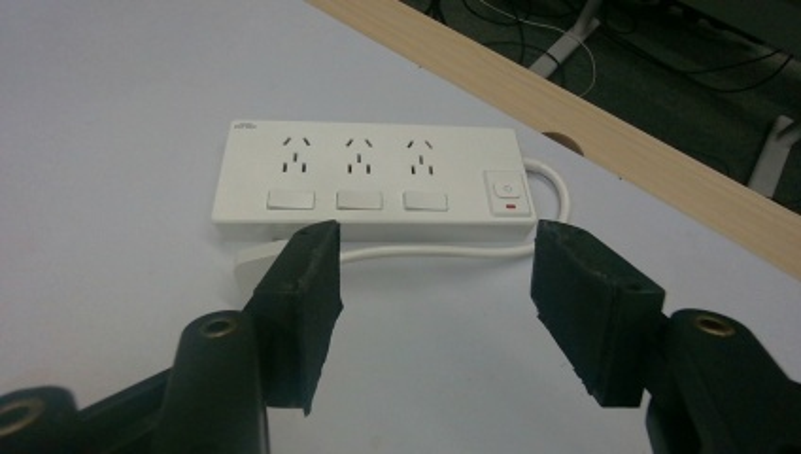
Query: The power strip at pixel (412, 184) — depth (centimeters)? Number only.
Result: 28.5
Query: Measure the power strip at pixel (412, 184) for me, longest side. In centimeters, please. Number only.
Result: 21.1
